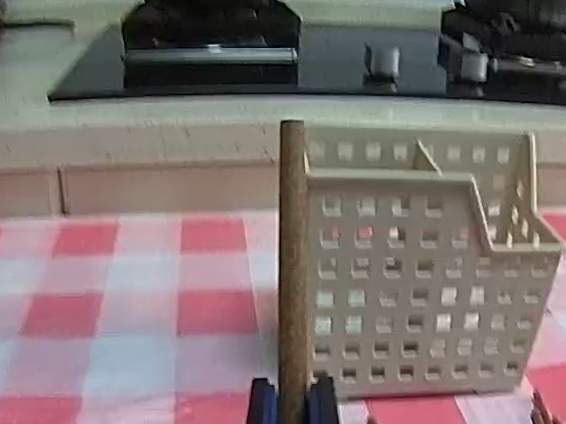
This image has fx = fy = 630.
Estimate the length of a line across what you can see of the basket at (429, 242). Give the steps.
Actual span ≈ 15.7 cm
Edge pixels: (433, 131), (433, 392)
Apparent span = 392 − 131 = 261 px
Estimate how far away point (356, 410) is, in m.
0.362
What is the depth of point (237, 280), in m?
0.485
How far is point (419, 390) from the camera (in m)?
0.367
